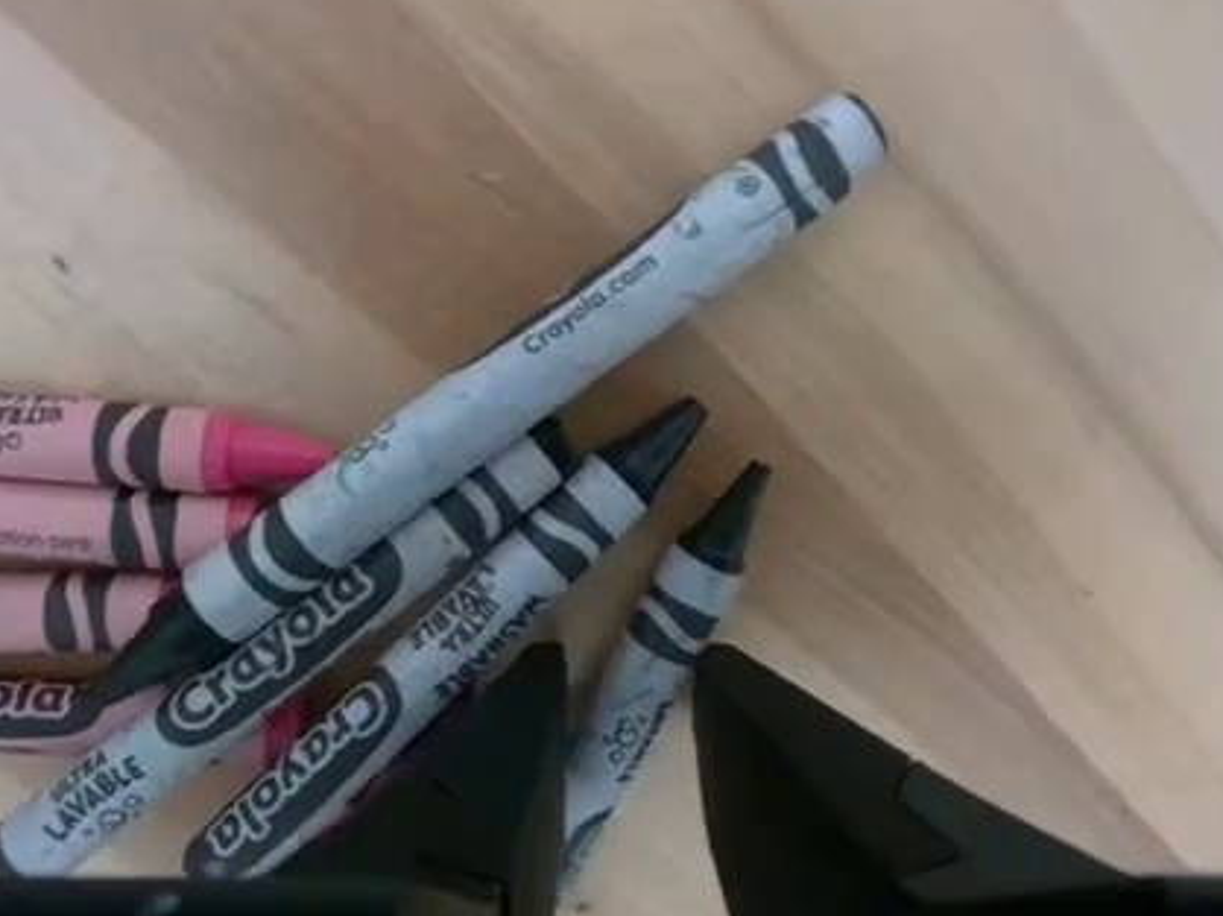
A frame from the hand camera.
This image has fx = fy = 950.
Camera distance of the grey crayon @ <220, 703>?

8.7 centimetres

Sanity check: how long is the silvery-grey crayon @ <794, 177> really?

8.8 centimetres

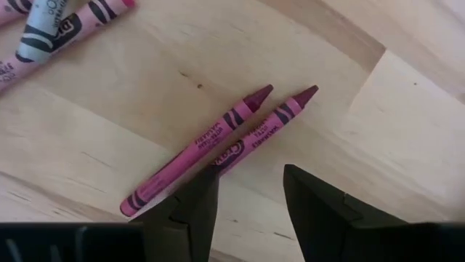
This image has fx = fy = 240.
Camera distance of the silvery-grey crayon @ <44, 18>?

8.4 centimetres

